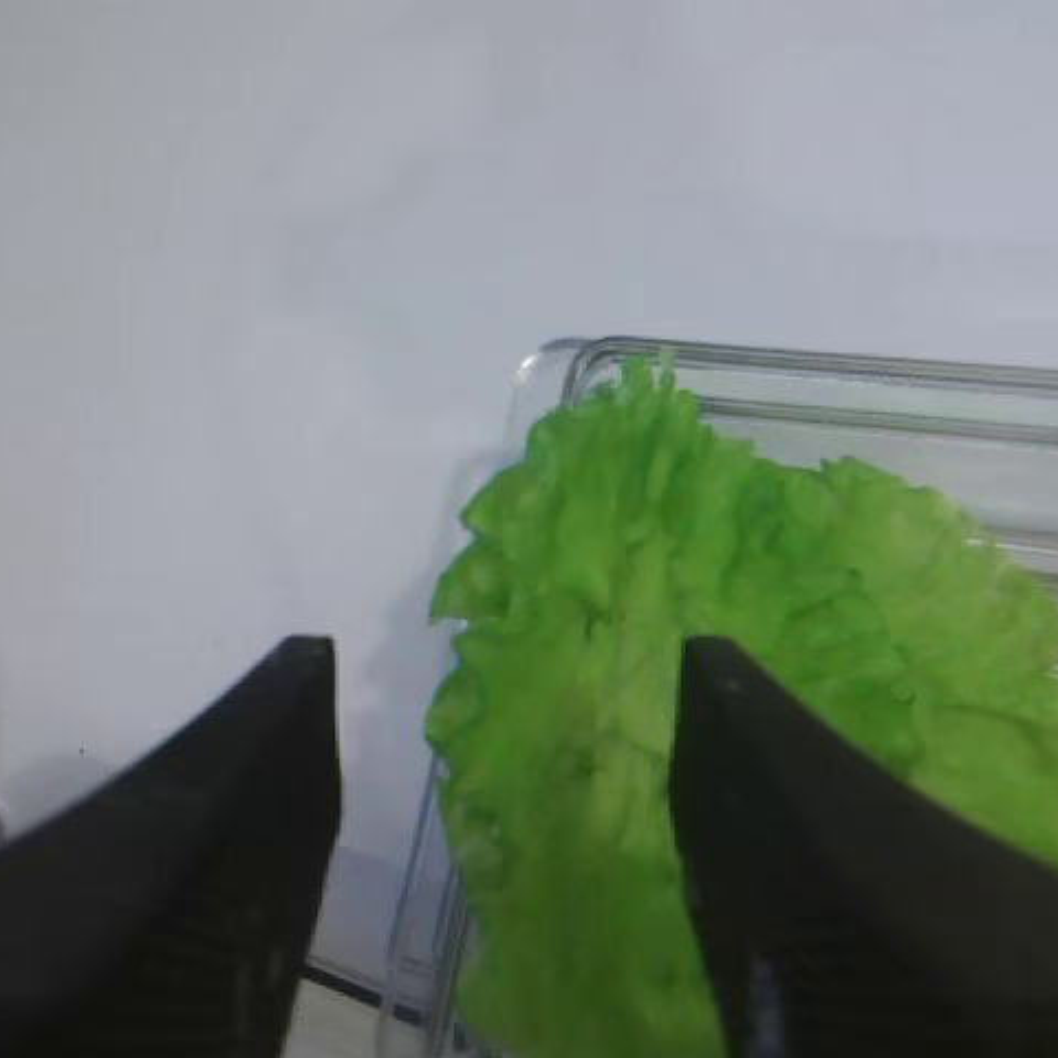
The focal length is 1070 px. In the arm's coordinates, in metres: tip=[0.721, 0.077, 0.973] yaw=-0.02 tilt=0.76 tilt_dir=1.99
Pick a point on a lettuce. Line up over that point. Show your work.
Lettuce: pixel (642, 530)
Where the gripper would land: (641, 749)
Gap right in the image ≈ 0.001 m
Gap up in the image ≈ 0.037 m
Image right, in the arm's axes = (cos(yaw), sin(yaw)) = (cos(-0.02), sin(-0.02)) = (1.000, -0.020)
Image up, in the arm's axes = (-sin(yaw), cos(yaw)) = (0.020, 1.000)
Move = gap right * image right + gap up * image up = 0.001 * (1.000, -0.020) + 0.037 * (0.020, 1.000) = (0.002, 0.037) m
Target = tip + move = (0.721, 0.077) + (0.002, 0.037) = (0.723, 0.114) m
Length of the move = sqrt(0.002^2 + 0.037^2) = 0.037 m
Lined up before the move (within 0.02 m)? 0.037 >= 0.02, so no
